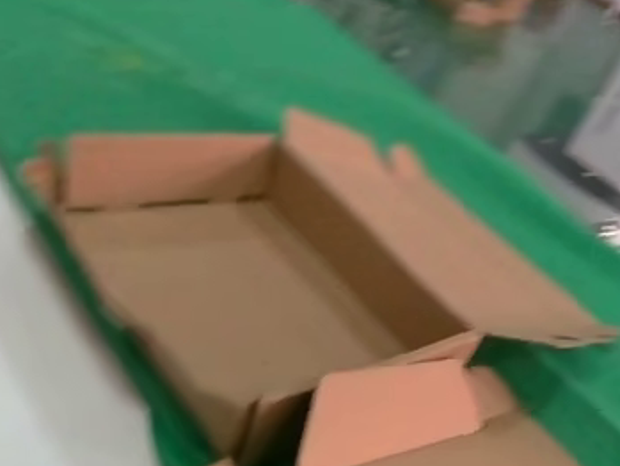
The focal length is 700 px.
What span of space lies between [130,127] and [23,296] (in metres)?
0.23

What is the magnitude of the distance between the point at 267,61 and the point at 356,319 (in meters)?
0.46

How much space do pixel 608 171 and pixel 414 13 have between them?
2.57 m

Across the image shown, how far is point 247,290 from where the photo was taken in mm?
487

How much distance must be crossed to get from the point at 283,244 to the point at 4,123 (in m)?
0.24

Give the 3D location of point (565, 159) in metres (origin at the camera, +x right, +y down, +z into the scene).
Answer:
(0.931, -0.268, 2.494)

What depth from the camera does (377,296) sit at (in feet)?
1.67

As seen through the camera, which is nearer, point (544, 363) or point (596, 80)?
point (544, 363)

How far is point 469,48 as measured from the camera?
14.451 feet

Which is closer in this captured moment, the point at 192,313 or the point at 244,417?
the point at 244,417

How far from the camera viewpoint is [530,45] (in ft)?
16.17

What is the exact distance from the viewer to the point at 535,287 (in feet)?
2.03

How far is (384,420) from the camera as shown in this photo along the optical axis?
1.226 feet

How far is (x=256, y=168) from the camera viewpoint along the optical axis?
577 millimetres

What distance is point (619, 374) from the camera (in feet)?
1.78

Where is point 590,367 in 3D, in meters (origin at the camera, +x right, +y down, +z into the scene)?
(0.225, 0.107, 0.540)

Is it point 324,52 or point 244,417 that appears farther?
point 324,52

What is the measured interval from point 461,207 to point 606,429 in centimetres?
30.4

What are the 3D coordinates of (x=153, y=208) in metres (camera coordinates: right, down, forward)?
(-0.115, -0.017, 0.526)

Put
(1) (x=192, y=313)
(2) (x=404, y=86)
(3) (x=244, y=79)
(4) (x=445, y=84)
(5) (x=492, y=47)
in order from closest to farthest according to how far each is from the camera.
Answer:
(1) (x=192, y=313)
(3) (x=244, y=79)
(2) (x=404, y=86)
(4) (x=445, y=84)
(5) (x=492, y=47)

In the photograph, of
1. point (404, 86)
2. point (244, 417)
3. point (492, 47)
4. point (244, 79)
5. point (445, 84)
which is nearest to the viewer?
point (244, 417)

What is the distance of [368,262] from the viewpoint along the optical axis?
1.685ft

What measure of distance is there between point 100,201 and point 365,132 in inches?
14.53
